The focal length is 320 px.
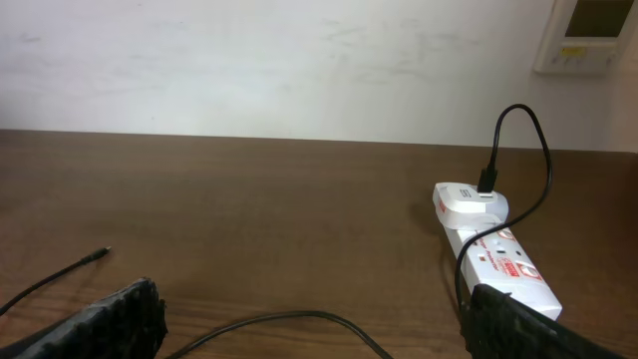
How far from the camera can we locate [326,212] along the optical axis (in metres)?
0.423

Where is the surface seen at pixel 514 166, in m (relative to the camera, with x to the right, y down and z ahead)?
(0.338, -0.021, 0.547)

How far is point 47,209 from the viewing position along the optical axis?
41.8 centimetres

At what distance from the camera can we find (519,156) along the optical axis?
583 mm

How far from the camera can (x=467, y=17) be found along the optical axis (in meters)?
0.509

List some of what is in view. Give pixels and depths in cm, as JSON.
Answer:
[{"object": "white plug block", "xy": [469, 202], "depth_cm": 34.3}]

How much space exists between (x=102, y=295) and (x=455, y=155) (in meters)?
0.554

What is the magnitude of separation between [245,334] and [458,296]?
196 mm

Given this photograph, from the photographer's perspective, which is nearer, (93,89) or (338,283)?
(338,283)

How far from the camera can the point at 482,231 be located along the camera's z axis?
34.2 centimetres

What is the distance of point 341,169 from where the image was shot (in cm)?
53.0

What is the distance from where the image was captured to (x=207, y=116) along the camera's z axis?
616mm

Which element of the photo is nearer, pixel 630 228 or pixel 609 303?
pixel 609 303

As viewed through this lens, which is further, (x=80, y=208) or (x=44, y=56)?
(x=44, y=56)

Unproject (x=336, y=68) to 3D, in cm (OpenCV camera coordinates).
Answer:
(3.5, -19.0, 55.9)

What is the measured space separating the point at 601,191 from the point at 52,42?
93.4cm

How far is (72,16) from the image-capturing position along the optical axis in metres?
0.542

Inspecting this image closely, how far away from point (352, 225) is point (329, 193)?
7.6cm
